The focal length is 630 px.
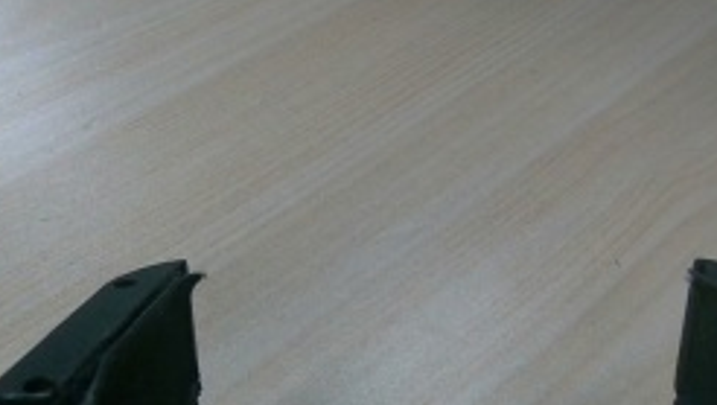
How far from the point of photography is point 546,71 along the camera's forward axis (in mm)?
169

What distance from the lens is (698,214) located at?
0.136 meters

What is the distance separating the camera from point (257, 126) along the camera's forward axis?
163 mm

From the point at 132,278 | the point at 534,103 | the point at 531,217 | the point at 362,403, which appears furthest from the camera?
the point at 534,103

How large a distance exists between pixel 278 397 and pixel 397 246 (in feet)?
0.135

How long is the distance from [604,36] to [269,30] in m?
0.095

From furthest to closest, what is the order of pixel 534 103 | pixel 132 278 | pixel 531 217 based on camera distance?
pixel 534 103 > pixel 531 217 > pixel 132 278

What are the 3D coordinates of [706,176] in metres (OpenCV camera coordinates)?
(0.081, -0.006, 0.143)

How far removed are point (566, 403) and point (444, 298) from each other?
0.031 meters

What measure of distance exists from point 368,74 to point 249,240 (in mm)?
60

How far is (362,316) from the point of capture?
126 millimetres

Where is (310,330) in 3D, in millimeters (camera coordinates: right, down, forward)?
(-9, 26, 125)

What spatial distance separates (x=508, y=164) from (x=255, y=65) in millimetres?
76

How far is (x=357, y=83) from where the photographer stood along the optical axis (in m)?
0.171

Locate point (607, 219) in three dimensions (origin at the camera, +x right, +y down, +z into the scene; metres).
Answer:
(0.055, 0.004, 0.137)

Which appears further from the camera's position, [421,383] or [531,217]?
[531,217]

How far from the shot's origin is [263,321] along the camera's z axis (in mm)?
127

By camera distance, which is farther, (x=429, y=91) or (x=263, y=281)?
(x=429, y=91)

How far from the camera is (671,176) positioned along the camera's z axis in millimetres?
144

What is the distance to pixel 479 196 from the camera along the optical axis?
0.144 metres

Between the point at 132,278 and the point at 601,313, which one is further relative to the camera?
the point at 601,313

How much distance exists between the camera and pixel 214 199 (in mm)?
149
